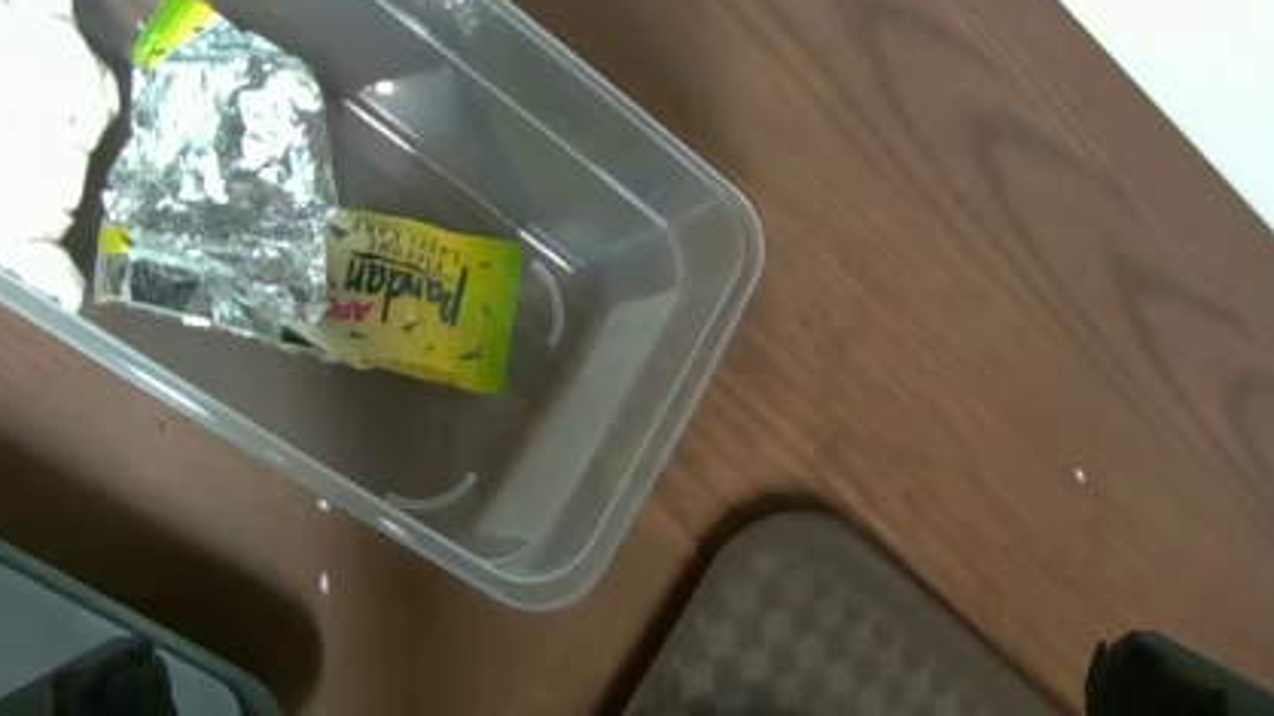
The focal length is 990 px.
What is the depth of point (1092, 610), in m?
0.452
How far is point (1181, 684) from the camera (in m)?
0.081
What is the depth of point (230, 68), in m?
0.282
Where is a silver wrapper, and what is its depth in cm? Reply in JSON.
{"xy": [224, 172], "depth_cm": 29.0}
